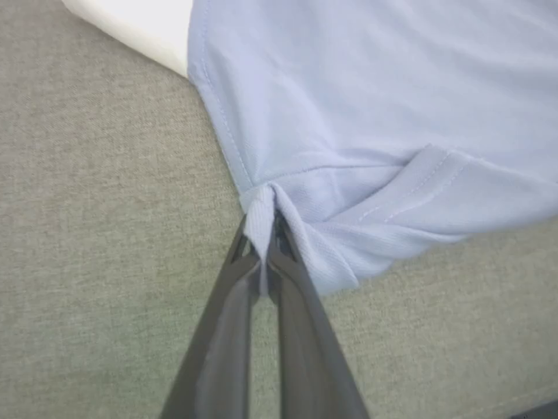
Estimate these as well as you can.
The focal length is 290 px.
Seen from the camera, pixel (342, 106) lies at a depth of 0.151 m.
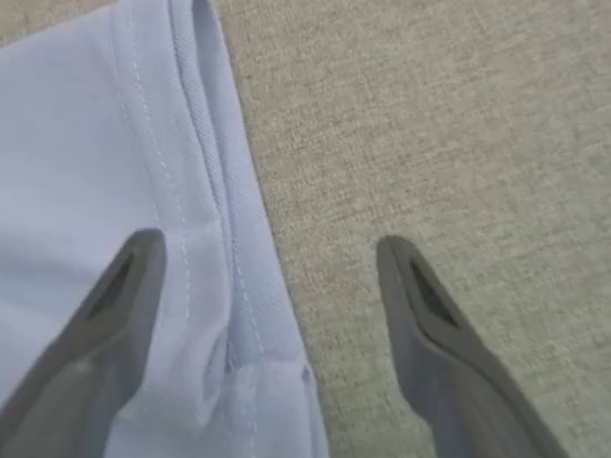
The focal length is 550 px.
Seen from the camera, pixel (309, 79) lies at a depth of 0.140 m.
